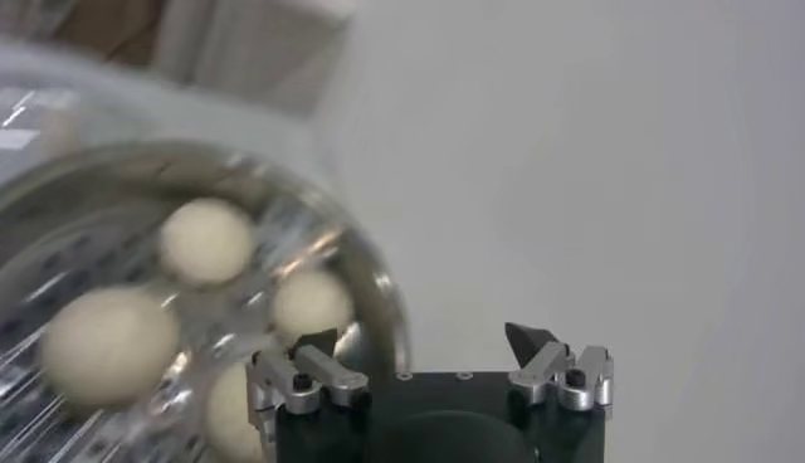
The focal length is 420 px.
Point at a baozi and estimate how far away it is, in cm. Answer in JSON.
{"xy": [206, 238], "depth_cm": 34.8}
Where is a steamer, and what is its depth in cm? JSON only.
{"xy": [379, 302], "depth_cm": 39.1}
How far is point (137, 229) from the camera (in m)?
0.356
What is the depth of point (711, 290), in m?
0.367
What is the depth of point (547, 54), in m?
0.503
